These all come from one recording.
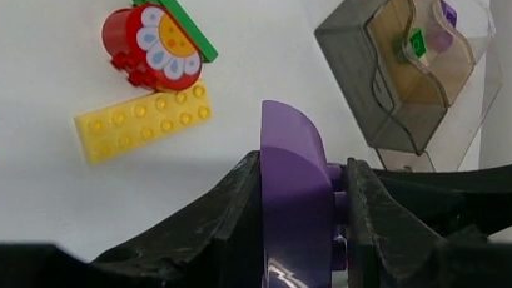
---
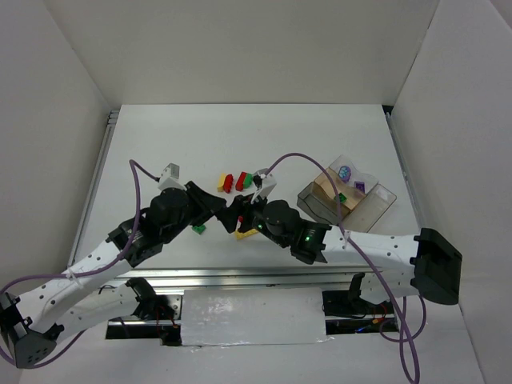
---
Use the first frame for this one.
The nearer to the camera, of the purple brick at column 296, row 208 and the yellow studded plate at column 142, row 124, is the purple brick.
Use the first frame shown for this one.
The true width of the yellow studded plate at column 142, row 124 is 1.2 in.
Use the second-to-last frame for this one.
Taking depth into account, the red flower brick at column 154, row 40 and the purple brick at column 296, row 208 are 8.7 in apart.
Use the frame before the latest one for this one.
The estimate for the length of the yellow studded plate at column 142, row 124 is 3.8 in.
